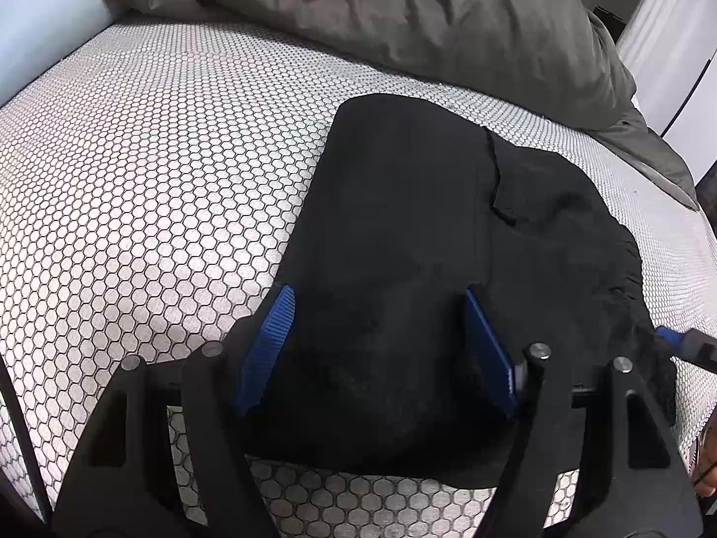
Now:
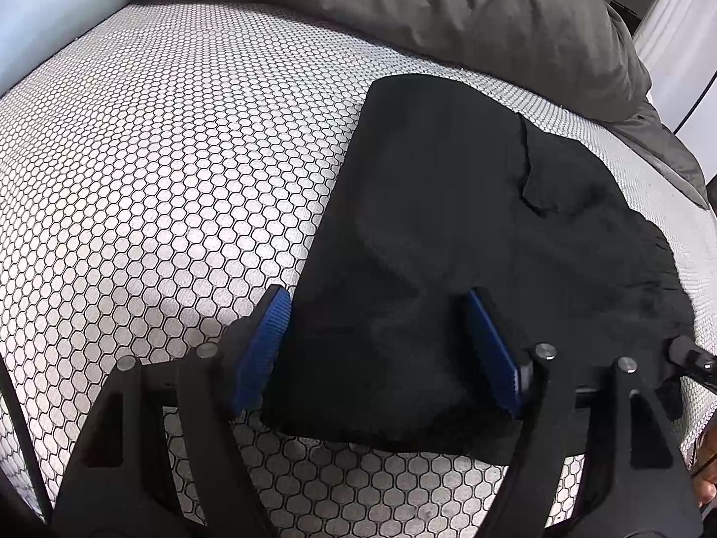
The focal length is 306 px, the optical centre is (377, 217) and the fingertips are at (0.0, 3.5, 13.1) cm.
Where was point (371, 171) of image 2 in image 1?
[337, 194]
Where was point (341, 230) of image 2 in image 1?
[308, 256]
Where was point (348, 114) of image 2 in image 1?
[319, 137]
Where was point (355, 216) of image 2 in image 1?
[323, 238]
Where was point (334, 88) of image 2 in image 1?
[307, 110]
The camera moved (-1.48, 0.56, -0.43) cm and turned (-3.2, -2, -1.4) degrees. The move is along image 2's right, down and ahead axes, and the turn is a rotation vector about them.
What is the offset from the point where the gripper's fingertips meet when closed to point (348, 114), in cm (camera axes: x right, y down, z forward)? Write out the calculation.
In image 1: (319, 137)
Lens distortion: small
Corrected for the turn = (319, 137) rotated by (3.2, 2, 1.4) degrees = (331, 118)
Shift in x = 331 - 348 = -17 px
Pixels from centre = 331 - 377 = -46 px
Depth = (focal length * move right - pixels from centre * move ahead) / shift = (306 * (-1.48) - (-46) * (-0.43)) / (-17) = (-452.88 - 19.78) / (-17) = -472.66 / (-17) = 27.8 cm
Right of the camera ~ -2.7 cm
Down from the camera ~ -9.7 cm
Offset = (right, down, depth) - fingertips = (-2.7, -9.7, 27.8) - (0.0, 3.5, 13.1) = (-2.7, -13.2, 14.7) cm
Would the fingertips close on that exact spot? no
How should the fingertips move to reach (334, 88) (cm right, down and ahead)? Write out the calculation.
In image 1: (307, 110)
Lens distortion: too large to triangulate
Estimated depth ~ 30.6 cm
Right of the camera ~ -4.6 cm
Down from the camera ~ -13.9 cm
Offset = (right, down, depth) - fingertips = (-4.6, -13.9, 30.6) - (0.0, 3.5, 13.1) = (-4.6, -17.4, 17.5) cm
Would the fingertips close on that exact spot? no
